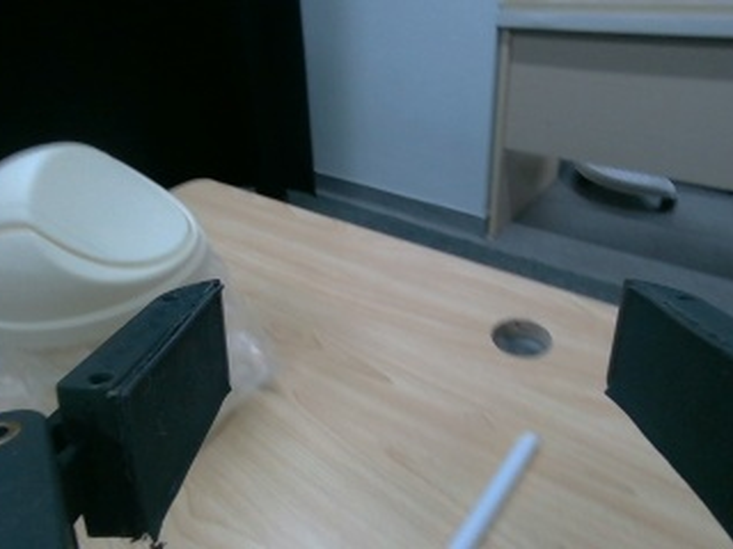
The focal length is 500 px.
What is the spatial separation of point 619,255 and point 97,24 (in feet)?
5.426

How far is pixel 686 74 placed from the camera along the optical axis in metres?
1.142

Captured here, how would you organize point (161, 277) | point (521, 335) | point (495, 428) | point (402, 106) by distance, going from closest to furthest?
point (161, 277) < point (495, 428) < point (521, 335) < point (402, 106)

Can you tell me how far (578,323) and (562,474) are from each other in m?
0.157

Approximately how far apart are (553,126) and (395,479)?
133.0 centimetres

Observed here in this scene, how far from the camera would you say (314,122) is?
1.983 metres

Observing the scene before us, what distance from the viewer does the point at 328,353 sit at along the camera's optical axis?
417 millimetres

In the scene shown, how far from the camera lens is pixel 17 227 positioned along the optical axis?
242 millimetres

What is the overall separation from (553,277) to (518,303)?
1087 mm

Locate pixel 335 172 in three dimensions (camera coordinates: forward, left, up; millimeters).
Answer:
(2048, 126, 418)

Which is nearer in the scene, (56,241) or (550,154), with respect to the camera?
(56,241)

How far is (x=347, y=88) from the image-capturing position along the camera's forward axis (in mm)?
1806

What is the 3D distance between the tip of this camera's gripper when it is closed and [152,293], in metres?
0.203

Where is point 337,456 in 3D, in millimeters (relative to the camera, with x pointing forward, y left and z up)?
(331, 19, -121)

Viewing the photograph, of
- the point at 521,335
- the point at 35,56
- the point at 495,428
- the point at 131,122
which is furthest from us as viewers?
the point at 131,122

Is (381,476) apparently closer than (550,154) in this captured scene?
Yes

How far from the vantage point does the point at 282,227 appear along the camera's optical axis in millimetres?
615

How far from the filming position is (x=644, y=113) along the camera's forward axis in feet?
4.060

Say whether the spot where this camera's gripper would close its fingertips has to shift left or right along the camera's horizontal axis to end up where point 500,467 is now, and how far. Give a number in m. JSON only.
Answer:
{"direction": "right", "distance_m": 0.073}

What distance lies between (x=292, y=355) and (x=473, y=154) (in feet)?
4.409

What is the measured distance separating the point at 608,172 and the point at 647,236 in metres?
0.326

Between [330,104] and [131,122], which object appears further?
[330,104]

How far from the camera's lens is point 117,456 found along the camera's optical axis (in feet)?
0.212

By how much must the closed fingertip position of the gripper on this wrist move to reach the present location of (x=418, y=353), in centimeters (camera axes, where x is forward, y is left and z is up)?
(29.6, -3.1, -5.7)

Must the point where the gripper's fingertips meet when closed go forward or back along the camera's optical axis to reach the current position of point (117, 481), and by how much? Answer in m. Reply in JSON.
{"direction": "back", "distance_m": 0.046}

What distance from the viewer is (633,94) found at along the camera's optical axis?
1234mm

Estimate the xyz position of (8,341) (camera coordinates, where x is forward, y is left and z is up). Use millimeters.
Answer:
(259, 186, -35)
